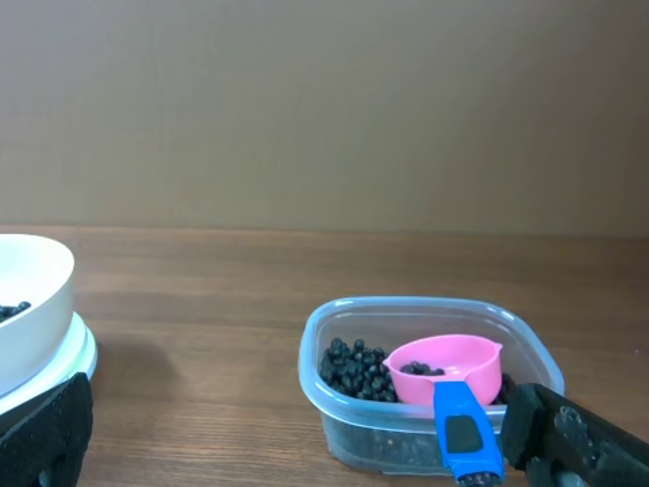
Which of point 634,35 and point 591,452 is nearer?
point 591,452

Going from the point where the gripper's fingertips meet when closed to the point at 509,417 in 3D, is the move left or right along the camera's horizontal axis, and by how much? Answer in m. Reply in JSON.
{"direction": "right", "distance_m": 0.048}

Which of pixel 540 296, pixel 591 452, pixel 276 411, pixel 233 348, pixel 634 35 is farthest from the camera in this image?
pixel 634 35

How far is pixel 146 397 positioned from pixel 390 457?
0.193 m

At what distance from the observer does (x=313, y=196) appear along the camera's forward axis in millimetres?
617

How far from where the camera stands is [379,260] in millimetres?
558

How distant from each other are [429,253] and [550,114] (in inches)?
9.20

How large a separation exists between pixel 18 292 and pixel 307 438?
0.277 meters

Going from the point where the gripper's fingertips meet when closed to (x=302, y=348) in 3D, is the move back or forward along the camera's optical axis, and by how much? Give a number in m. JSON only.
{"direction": "forward", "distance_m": 0.193}

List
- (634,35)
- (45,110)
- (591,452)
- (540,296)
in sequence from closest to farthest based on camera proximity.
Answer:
1. (591,452)
2. (540,296)
3. (634,35)
4. (45,110)

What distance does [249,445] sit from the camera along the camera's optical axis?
0.303 meters

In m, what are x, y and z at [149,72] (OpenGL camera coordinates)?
(-0.221, 0.216, -0.542)

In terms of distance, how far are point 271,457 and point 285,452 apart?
0.035 ft

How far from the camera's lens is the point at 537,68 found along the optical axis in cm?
54.2

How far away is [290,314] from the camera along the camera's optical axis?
1.466 ft

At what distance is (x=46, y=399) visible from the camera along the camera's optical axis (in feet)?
0.254

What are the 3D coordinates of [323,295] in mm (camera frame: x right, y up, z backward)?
(-1, -57, -481)

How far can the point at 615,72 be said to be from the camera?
21.47 inches

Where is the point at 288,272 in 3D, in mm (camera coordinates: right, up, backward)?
(-43, -35, -523)

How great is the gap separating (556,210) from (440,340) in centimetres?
39.6

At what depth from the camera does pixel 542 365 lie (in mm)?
284

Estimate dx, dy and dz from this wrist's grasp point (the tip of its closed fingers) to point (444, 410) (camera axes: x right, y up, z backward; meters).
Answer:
(0.065, -0.050, -0.131)

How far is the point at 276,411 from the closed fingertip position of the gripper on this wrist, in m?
0.255

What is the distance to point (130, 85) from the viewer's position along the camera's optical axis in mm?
549

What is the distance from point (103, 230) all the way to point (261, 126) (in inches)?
10.88

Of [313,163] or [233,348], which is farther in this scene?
[313,163]

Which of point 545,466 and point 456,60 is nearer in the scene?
point 545,466
